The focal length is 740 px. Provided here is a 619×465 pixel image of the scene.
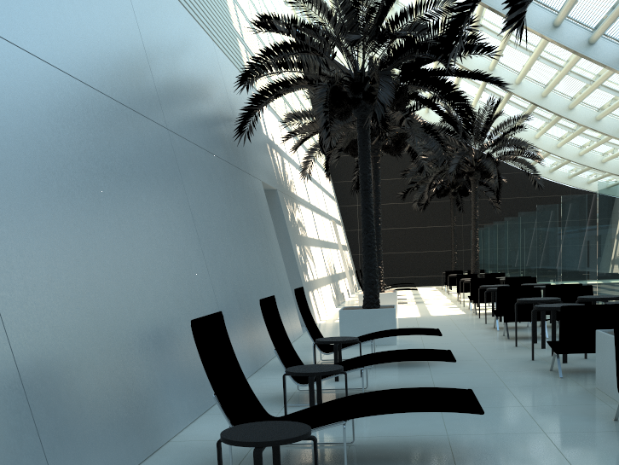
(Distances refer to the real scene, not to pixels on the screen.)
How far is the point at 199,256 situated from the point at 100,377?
12.7 feet

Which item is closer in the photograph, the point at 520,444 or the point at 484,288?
the point at 520,444

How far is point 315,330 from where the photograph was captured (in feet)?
35.8

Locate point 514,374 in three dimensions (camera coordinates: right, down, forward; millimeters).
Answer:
(2577, 1769, 9095)

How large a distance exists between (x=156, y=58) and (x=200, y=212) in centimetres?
200

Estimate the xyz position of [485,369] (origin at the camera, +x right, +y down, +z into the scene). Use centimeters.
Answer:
(233, 180, 962)

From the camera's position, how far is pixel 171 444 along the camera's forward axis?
6.29 meters

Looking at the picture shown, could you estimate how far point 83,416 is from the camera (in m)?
5.06

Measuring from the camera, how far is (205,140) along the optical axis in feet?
38.0

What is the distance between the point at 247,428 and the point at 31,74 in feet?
10.9

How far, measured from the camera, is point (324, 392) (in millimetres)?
8541

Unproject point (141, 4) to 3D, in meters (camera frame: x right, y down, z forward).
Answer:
(-2.11, -2.83, 10.15)

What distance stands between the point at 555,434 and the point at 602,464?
93cm

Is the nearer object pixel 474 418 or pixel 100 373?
pixel 100 373

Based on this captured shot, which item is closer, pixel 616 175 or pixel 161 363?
pixel 161 363

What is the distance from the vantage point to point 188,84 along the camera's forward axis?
37.8 feet

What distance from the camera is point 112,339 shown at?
5932 millimetres

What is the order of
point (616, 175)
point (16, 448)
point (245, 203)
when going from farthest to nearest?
point (616, 175), point (245, 203), point (16, 448)

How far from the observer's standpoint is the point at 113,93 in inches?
311

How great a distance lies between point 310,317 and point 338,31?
4.88 metres

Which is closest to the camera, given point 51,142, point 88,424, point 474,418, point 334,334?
point 88,424

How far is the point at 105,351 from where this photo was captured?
5738 mm

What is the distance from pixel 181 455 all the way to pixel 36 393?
1.70 m
